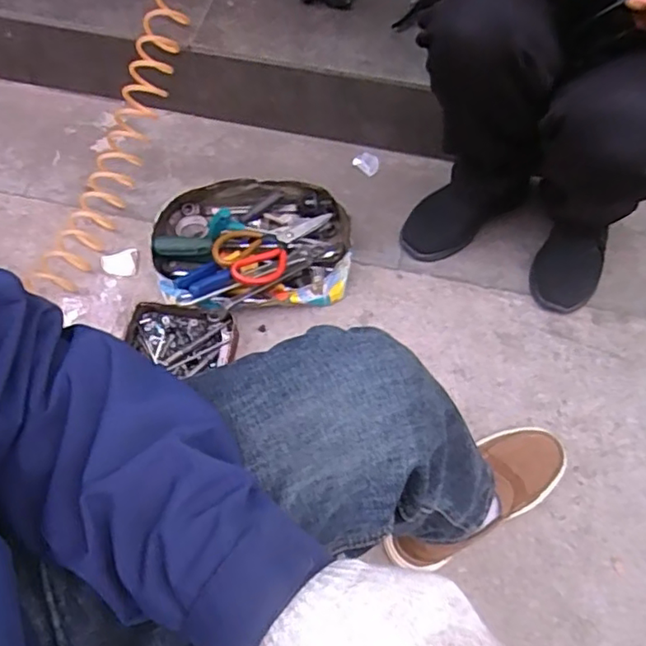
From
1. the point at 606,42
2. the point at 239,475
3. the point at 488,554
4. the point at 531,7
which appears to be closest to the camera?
the point at 239,475

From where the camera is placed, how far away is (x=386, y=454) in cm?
36.2

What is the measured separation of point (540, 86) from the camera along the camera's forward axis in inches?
26.96

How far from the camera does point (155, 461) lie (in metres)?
0.30

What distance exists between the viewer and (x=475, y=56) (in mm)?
657

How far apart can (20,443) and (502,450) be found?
0.64 m

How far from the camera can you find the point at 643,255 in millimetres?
1012

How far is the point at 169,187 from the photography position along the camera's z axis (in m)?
1.09

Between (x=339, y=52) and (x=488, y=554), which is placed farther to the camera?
(x=339, y=52)

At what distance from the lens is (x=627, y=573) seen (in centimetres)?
78.9

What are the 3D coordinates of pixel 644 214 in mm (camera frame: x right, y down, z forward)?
(559, -188, 1046)

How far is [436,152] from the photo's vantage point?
1.11 m

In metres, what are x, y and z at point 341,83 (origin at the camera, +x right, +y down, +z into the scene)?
(0.031, -0.403, 1.009)

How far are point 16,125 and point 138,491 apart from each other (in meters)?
1.08

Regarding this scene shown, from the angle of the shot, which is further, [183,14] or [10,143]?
[10,143]

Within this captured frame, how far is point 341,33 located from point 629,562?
36.39 inches

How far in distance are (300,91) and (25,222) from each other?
0.53 metres

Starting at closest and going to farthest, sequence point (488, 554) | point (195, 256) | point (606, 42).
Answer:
point (606, 42) → point (488, 554) → point (195, 256)

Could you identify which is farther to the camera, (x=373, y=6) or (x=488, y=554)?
(x=373, y=6)

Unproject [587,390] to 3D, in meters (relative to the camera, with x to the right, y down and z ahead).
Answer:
(0.392, 0.100, 0.897)

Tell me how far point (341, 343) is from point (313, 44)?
2.588 feet

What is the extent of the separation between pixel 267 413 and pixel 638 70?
0.50 metres
